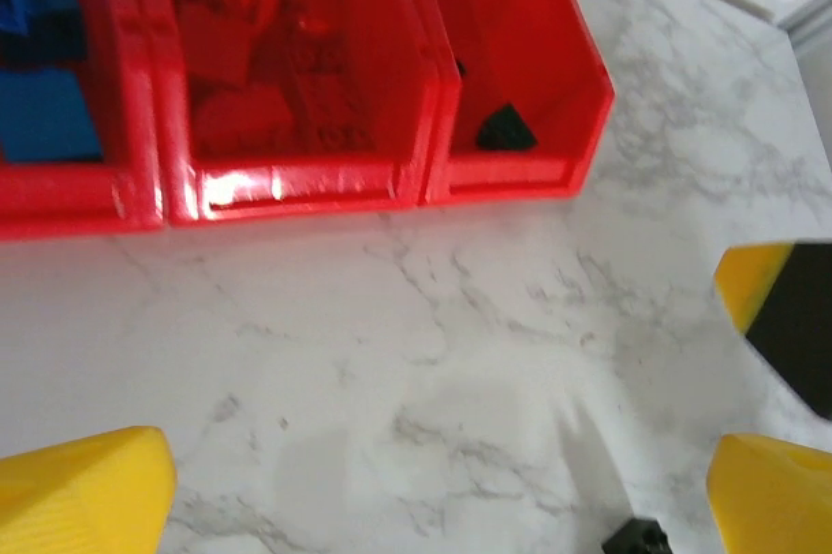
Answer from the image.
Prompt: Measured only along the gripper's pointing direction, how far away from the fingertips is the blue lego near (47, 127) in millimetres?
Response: 139 mm

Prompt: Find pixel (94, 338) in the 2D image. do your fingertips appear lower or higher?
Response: Lower

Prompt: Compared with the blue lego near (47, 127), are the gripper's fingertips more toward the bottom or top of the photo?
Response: Bottom

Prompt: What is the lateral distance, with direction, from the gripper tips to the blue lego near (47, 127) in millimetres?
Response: Left 154 mm

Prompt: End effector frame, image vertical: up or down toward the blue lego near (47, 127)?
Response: Up

